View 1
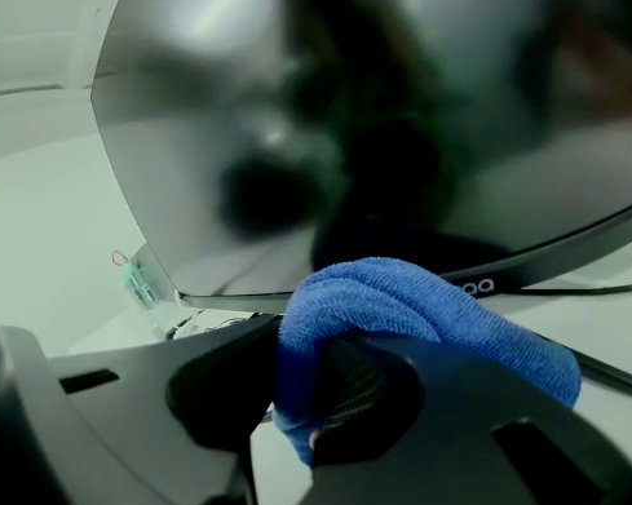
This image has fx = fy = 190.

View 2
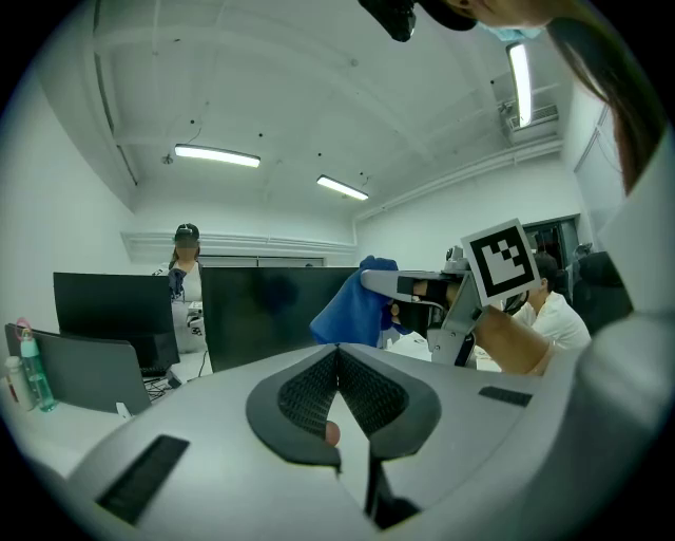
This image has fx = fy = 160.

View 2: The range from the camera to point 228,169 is 2334 millimeters.
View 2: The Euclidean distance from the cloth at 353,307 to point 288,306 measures 268 millimeters.
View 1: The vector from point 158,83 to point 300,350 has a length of 187 millimeters.
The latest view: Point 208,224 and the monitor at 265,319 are 3232 millimeters apart.
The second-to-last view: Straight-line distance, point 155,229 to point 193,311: 455 millimeters.
